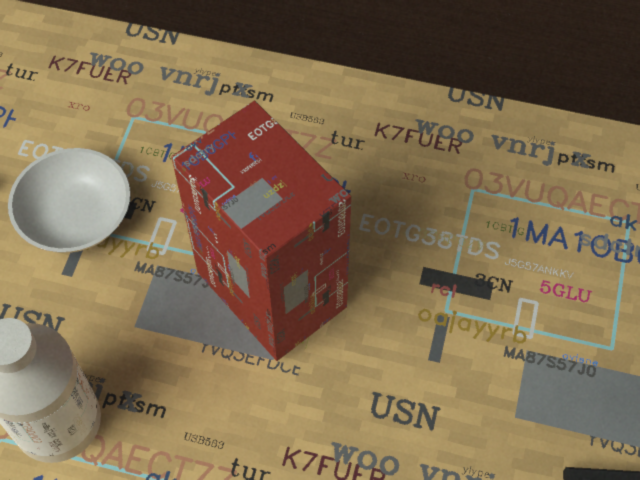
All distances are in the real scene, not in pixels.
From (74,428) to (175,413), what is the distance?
0.077 meters

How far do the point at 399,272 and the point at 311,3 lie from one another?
1236 millimetres

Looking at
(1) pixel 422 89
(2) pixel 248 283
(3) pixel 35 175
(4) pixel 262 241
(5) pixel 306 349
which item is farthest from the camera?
(1) pixel 422 89

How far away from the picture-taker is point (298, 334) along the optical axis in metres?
0.763

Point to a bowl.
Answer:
(69, 200)

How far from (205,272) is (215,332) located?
44 mm

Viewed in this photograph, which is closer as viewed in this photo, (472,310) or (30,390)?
(30,390)

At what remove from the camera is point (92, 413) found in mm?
727

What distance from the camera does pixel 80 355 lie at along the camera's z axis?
77.6 centimetres

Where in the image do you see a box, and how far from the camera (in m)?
(266, 227), 0.643 m

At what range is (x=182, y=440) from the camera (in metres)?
0.745

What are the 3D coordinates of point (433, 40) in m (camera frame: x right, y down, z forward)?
(0.202, -0.355, 1.911)

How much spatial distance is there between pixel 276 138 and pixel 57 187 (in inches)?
9.58

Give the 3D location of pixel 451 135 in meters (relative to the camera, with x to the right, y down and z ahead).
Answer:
(0.106, -0.084, 0.867)

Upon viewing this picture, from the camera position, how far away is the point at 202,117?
87.7 cm

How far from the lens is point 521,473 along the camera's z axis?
732 millimetres

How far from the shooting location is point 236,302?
763 millimetres

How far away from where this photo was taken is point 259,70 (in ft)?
2.953

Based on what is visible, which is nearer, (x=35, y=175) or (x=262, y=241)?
(x=262, y=241)
